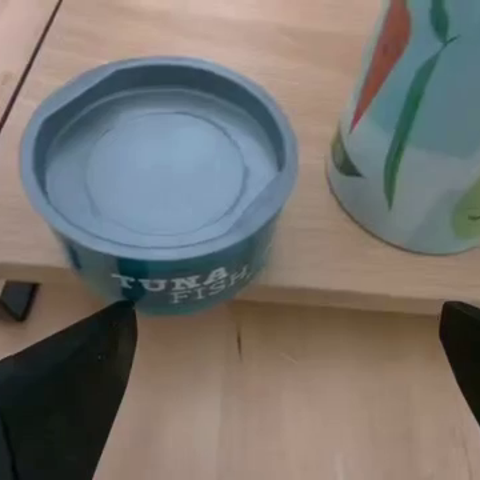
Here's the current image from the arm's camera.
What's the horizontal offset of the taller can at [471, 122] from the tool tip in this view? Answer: 3.8 cm to the right
